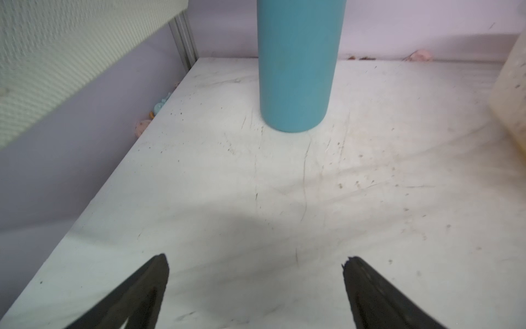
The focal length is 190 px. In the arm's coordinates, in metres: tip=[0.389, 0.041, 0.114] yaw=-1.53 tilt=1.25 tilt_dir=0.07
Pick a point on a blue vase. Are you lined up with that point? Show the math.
Blue vase: pixel (298, 25)
Going straight down, the gripper lands at: (267, 302)
Error right in the image ≈ 0.042 m
Error up in the image ≈ 0.171 m
Image right, in the arm's axes = (cos(yaw), sin(yaw)) = (cos(-1.53), sin(-1.53)) = (0.041, -0.999)
Image up, in the arm's axes = (-sin(yaw), cos(yaw)) = (0.999, 0.041)
Move = error right × image right + error up × image up = 0.042 × (0.041, -0.999) + 0.171 × (0.999, 0.041) = (0.173, -0.035) m
Goal = tip + move = (0.389, 0.041) + (0.173, -0.035) = (0.562, 0.006) m
Length of the move = √(0.173² + (-0.035)²) = 0.177 m
Lined up (within 0.02 m)? 0.177 ≥ 0.02, so no
